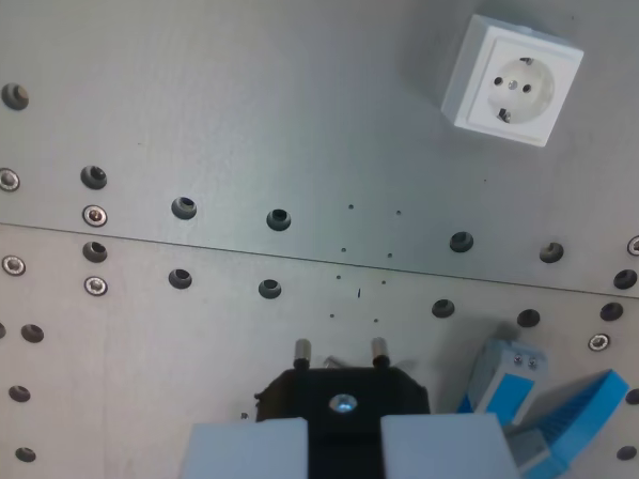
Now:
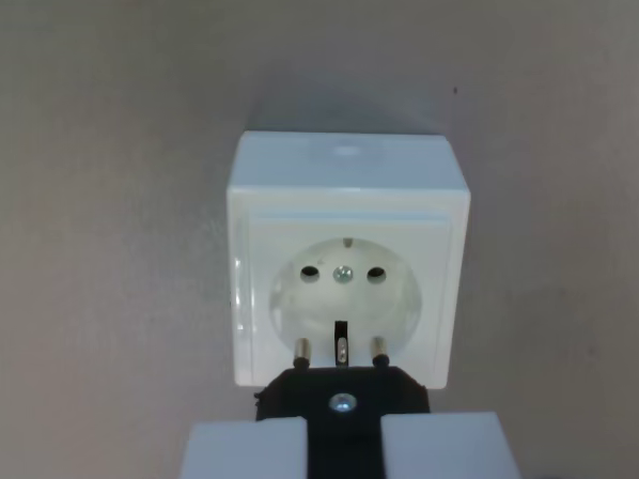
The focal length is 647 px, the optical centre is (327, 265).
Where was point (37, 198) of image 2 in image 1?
[363, 26]
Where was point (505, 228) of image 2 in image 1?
[575, 93]
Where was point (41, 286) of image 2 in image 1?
[344, 73]
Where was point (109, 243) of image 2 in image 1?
[386, 57]
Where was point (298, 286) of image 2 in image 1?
[492, 85]
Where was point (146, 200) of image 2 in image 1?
[413, 39]
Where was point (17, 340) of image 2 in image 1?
[319, 101]
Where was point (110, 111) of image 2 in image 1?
out of view
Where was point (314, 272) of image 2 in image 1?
[500, 81]
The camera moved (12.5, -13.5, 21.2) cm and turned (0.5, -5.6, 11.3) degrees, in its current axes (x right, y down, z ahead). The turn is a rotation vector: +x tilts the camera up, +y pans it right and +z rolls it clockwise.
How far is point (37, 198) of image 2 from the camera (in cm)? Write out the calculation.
Same point in image 1: (363, 26)
Lens distortion: small
With the camera's turn undone = (363, 26) rotated by (-0.5, 5.6, -11.3) degrees = (379, 22)
Disparity in x = 379 - 37 = 342 px
Pixels from centre = 379 - 327 = 52 px
Depth = (focal length * move right - pixels from centre * move ahead) / disparity = (647 * 12.5 - 52 * 21.2) / 342 = (8087.5 - 1102.4) / 342 = 6985.1 / 342 = 20.4 cm
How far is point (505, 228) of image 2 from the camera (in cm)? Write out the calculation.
Same point in image 1: (575, 93)
Lens distortion: small
With the camera's turn undone = (575, 93) rotated by (-0.5, 5.6, -11.3) degrees = (609, 39)
Disparity in y = 39 - 228 = -189 px
Pixels from centre = 39 - 265 = -226 px
Depth = (focal length * move down - pixels from centre * move ahead) / disparity = (647 * (-13.5) - (-226) * 21.2) / (-189) = (-8734.5 - (-4791.2)) / (-189) = -3943.3 / (-189) = 20.9 cm
